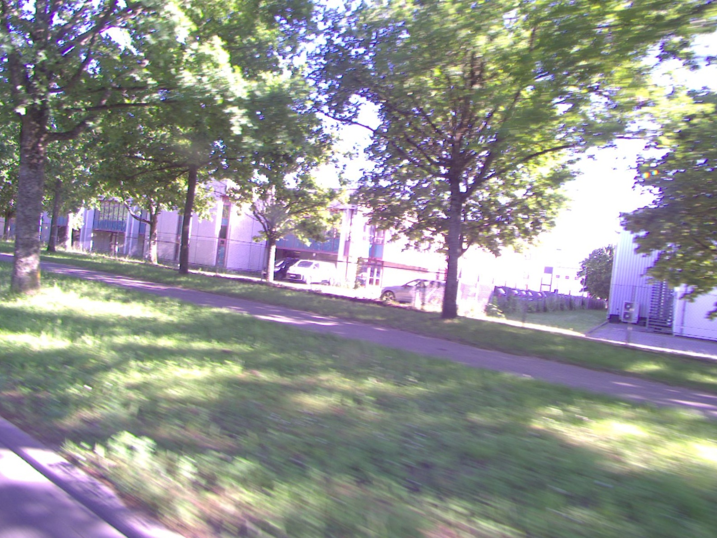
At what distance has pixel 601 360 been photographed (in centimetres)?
860

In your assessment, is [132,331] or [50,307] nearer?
[132,331]

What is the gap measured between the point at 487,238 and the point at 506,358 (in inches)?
411

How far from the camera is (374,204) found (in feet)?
50.0

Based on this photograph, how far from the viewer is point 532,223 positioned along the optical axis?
51.2 ft

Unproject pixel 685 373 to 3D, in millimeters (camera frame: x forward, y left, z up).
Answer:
(8251, -6413, -1959)

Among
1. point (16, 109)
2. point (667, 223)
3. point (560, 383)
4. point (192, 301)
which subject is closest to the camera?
point (560, 383)

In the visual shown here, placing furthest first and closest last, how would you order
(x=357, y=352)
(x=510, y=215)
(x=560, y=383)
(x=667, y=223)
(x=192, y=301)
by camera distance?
1. (x=510, y=215)
2. (x=667, y=223)
3. (x=192, y=301)
4. (x=357, y=352)
5. (x=560, y=383)

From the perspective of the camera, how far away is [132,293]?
1154 cm

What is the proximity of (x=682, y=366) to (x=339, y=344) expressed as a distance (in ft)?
24.3

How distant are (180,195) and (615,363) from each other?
20.9 metres

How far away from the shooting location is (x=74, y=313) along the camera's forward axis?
8.18 metres

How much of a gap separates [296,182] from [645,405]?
17.4 metres

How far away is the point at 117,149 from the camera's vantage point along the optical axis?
17.0m

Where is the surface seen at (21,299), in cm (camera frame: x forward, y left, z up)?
(885, 644, -57)

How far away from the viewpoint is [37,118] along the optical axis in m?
9.44

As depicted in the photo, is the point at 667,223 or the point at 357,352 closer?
the point at 357,352

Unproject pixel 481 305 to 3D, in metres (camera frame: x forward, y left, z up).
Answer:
(23.17, -6.59, -1.85)

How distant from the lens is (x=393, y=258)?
132 ft

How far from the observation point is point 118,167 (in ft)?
63.7

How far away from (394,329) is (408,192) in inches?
326

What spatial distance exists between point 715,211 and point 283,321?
12.1 m

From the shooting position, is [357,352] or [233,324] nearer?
[357,352]
